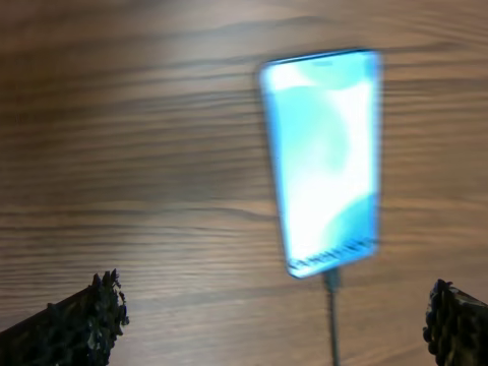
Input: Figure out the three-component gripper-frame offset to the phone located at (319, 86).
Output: 2.7 cm right, 3.6 cm up and 13.7 cm forward
